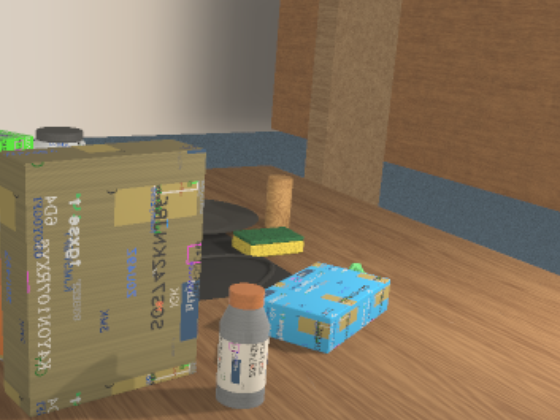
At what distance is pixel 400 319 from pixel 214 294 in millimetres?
216

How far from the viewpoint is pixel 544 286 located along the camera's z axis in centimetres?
108.4

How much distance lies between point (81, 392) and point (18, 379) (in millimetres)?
54

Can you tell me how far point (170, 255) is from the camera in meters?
0.70

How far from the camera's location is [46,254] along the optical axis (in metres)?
0.62

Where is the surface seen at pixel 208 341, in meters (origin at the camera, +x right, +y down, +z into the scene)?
(-0.073, 0.135, 0.821)

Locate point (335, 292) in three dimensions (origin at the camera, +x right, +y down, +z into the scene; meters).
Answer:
(0.059, 0.090, 0.882)

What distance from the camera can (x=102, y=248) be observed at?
64.9 cm

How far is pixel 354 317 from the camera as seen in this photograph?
863 mm

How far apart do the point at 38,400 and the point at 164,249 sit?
0.535ft

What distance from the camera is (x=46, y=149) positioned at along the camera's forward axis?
64.6cm

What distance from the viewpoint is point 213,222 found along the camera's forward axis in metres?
1.25

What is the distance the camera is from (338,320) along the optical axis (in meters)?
0.82
